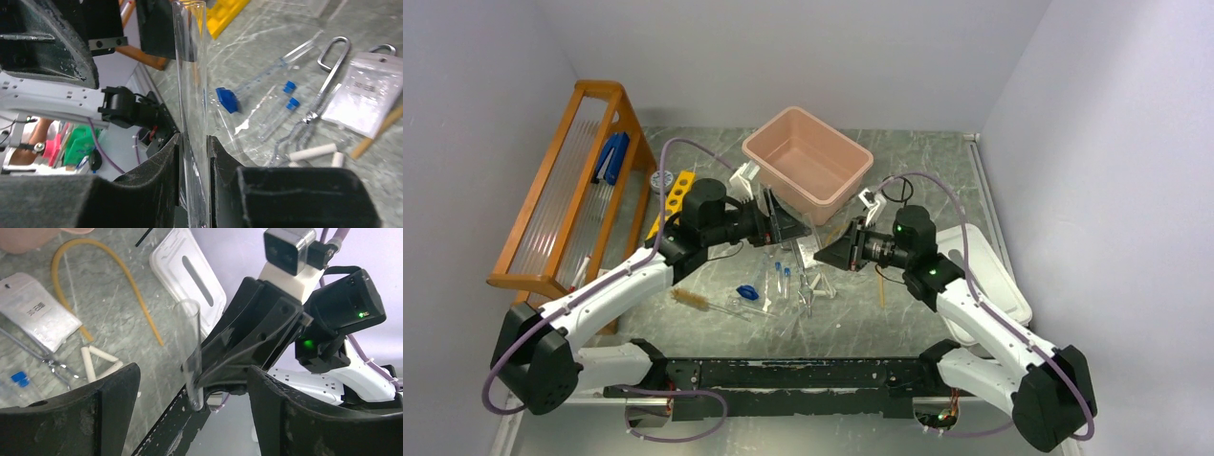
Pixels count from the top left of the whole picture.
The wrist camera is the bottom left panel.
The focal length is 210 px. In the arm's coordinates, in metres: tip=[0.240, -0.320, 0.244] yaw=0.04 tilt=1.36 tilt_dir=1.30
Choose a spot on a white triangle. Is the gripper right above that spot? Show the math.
White triangle: at (100, 363)
Where the gripper would land: (56, 384)
Error right in the image ≈ 0.057 m
Error up in the image ≈ 0.039 m
Image right, in the arm's axes = (cos(yaw), sin(yaw)) = (cos(0.04), sin(0.04)) = (0.999, 0.040)
Image up, in the arm's axes = (-sin(yaw), cos(yaw)) = (-0.040, 0.999)
Move = error right × image right + error up × image up = 0.057 × (0.999, 0.040) + 0.039 × (-0.040, 0.999) = (0.055, 0.041) m
New position = tip + move = (0.240, -0.320) + (0.055, 0.041) = (0.295, -0.279) m
Distance to move = √(0.055² + 0.041²) = 0.069 m
Lined up (within 0.02 m)? 0.069 ≥ 0.02, so no
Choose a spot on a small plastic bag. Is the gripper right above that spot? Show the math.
Small plastic bag: at (36, 311)
Where the gripper would land: (56, 384)
Error right in the image ≈ -0.047 m
Error up in the image ≈ 0.088 m
Image right, in the arm's axes = (cos(yaw), sin(yaw)) = (cos(0.04), sin(0.04)) = (0.999, 0.040)
Image up, in the arm's axes = (-sin(yaw), cos(yaw)) = (-0.040, 0.999)
Move = error right × image right + error up × image up = -0.047 × (0.999, 0.040) + 0.088 × (-0.040, 0.999) = (-0.050, 0.086) m
New position = tip + move = (0.240, -0.320) + (-0.050, 0.086) = (0.190, -0.234) m
Distance to move = √((-0.050)² + 0.086²) = 0.099 m
Lined up (within 0.02 m)? 0.099 ≥ 0.02, so no
